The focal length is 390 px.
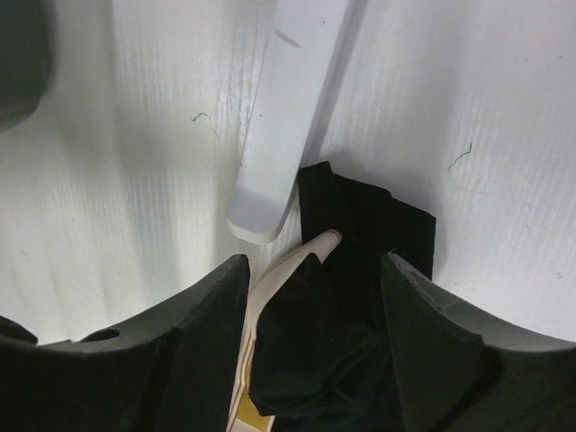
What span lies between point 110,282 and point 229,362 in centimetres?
19.1

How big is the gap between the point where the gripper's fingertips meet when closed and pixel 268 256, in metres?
0.09

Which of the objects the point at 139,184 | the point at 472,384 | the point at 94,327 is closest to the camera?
the point at 472,384

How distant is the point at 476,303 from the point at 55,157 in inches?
10.43

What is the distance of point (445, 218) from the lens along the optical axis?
19.7cm

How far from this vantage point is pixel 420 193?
19.5 centimetres

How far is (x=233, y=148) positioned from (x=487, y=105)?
5.06 inches

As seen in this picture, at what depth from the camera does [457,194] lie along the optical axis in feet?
0.62

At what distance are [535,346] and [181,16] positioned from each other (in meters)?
0.20

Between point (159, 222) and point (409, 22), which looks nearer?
point (409, 22)

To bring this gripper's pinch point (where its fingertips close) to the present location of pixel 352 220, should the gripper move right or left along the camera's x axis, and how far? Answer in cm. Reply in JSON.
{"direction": "right", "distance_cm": 2.3}

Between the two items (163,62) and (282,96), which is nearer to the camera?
(282,96)

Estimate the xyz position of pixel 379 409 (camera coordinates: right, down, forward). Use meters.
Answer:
(0.056, 0.118, 0.231)

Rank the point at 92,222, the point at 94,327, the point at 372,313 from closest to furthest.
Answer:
the point at 372,313 → the point at 92,222 → the point at 94,327

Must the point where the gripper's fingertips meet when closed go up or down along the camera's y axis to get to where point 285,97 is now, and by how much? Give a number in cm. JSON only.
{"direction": "up", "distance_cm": 7.1}

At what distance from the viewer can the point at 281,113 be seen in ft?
0.59

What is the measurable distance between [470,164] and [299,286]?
102 mm

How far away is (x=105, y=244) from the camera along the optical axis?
266 mm

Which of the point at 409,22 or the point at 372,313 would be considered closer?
the point at 409,22

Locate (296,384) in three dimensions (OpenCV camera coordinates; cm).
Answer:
(0.4, 7.8, 18.0)

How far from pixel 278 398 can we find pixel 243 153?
119 millimetres

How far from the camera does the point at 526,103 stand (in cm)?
16.6

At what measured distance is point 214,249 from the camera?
244 mm

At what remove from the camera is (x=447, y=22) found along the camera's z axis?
163 mm

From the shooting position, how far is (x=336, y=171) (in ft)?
0.67

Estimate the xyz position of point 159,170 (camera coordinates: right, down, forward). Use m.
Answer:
(-0.074, -0.026, 0.232)

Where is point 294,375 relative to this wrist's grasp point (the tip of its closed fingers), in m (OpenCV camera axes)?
(-0.007, 0.057, 0.031)
